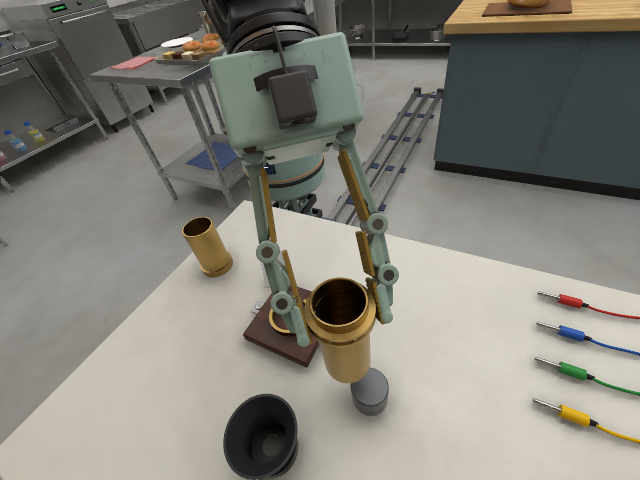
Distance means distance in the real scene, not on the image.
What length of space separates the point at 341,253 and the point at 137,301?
1.534 m

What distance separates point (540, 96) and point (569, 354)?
1705 mm

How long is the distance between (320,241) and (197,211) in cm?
181.1

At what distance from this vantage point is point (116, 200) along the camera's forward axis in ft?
8.121

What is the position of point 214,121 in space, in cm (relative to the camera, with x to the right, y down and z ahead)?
(-112.2, -126.1, 334.9)

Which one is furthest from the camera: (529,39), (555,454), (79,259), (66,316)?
(79,259)

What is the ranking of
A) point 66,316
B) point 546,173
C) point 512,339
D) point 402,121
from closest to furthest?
point 512,339 < point 66,316 < point 546,173 < point 402,121

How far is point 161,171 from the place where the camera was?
7.189 feet

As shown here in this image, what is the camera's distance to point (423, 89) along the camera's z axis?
3.277 meters

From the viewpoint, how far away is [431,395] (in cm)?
43.0

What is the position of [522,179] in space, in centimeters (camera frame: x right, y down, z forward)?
(129.4, -38.7, 201.3)

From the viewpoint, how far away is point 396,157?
2.424m

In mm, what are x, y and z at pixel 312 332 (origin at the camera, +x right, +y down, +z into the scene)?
(-7, 89, 305)

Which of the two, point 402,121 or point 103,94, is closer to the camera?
point 402,121

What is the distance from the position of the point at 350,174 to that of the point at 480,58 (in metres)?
1.813

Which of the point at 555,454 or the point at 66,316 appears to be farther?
the point at 66,316

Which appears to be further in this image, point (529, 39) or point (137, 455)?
point (529, 39)

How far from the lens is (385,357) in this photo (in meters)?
0.475

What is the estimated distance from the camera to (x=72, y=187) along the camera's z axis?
270.9 cm

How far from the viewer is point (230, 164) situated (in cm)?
215.5

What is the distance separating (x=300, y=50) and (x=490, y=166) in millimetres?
2089

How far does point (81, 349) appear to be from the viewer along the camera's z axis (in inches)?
60.89

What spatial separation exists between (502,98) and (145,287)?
7.382 ft
